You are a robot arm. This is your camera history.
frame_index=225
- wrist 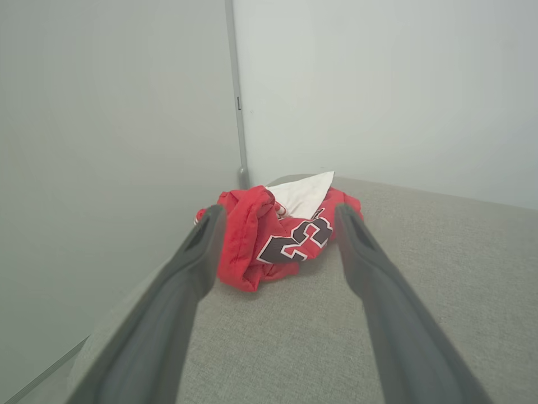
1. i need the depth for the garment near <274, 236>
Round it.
About 29 cm.
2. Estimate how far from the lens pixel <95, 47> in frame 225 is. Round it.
It's roughly 49 cm from the lens.
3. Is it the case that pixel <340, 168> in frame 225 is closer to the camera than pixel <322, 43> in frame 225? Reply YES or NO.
NO.
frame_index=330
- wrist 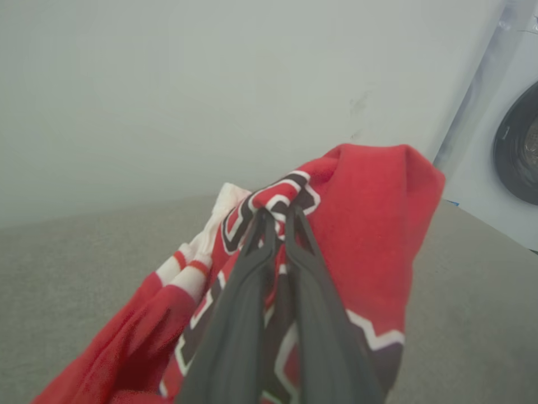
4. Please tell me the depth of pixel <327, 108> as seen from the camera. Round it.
Depth: 68 cm.
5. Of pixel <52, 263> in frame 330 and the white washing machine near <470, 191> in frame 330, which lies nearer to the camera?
Going with pixel <52, 263> in frame 330.
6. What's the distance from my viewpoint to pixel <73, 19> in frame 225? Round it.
Depth: 46 cm.
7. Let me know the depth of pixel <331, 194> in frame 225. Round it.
Close to 37 cm.
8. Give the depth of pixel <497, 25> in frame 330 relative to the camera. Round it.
Close to 81 cm.
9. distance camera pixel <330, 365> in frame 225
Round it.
23 cm, roughly.
